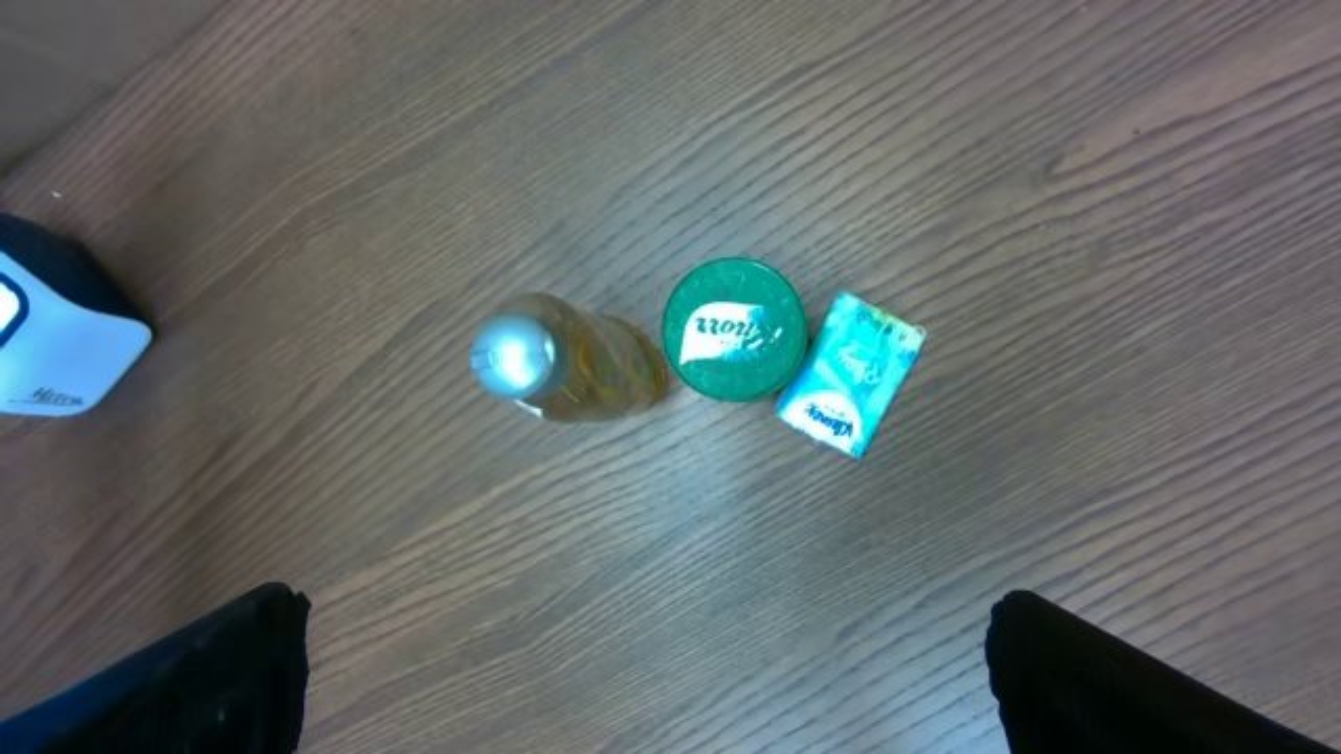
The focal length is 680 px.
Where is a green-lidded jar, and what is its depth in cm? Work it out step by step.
Position in the image: (734, 323)
Edges: (735, 258), (735, 401)
Size in the image = 401 − 258 = 143 px
Real size ≈ 6.3 cm
Distance = focal length × real size ÷ size in the image = 680 × 6.3 ÷ 143 = 30.0 cm
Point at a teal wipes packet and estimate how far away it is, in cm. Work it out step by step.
Position in the image: (834, 401)
Edges: (814, 439), (884, 312)
Size in the image = √((884 − 814)² + (439 − 312)²) = 145 px
Real size ≈ 7.4 cm
Distance = focal length × real size ÷ size in the image = 680 × 7.4 ÷ 145 = 34.7 cm
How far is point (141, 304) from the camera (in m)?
0.462
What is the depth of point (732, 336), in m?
0.300
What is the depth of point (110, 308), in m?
0.433
